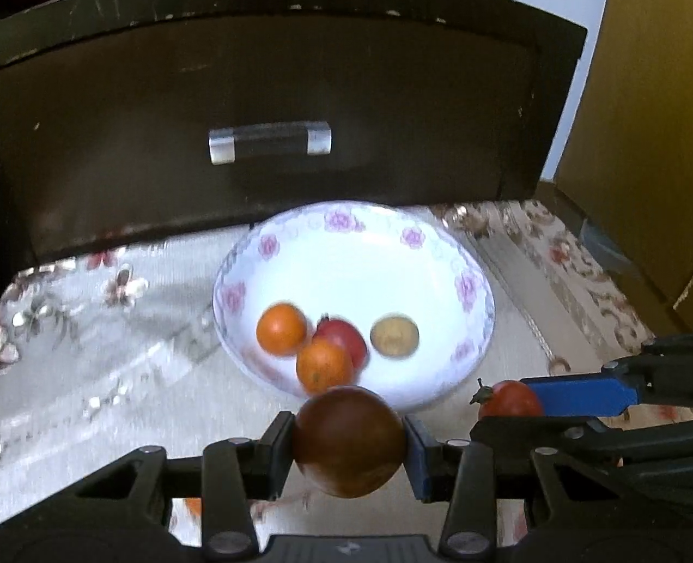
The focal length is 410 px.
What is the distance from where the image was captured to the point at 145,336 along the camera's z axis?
25.6 centimetres

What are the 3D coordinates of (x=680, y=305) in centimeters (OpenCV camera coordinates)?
(63.4, 2.3, 57.7)

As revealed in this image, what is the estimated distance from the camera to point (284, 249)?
30.4 centimetres

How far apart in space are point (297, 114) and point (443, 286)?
169mm

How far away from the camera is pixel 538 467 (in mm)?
78

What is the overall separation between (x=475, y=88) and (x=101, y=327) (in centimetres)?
34.9

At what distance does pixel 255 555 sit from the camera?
5.5 centimetres

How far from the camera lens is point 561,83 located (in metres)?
0.31

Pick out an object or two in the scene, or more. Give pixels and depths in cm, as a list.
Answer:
- white floral bowl (399, 260): 31.0 cm
- dark brown-red round fruit (348, 441): 11.5 cm

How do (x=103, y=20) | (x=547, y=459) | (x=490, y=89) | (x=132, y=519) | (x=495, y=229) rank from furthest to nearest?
(x=495, y=229) → (x=490, y=89) → (x=103, y=20) → (x=547, y=459) → (x=132, y=519)

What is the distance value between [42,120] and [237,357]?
23.4cm

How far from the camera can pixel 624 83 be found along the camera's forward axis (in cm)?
63.4

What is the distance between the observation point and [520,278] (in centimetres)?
32.3

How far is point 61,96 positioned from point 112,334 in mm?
181

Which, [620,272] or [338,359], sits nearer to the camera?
[338,359]

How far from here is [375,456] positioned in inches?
4.54

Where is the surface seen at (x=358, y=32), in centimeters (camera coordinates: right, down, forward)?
(0.9, -18.0, 25.2)

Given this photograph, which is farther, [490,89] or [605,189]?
[605,189]
